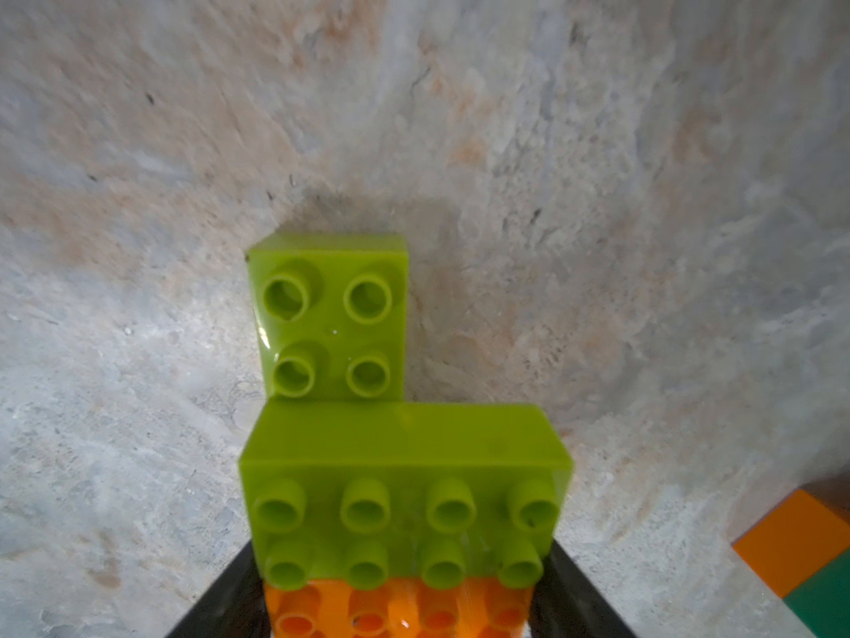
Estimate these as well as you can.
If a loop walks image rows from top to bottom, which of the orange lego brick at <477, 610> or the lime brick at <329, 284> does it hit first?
the lime brick
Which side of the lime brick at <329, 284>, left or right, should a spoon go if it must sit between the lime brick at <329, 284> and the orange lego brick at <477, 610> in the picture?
right
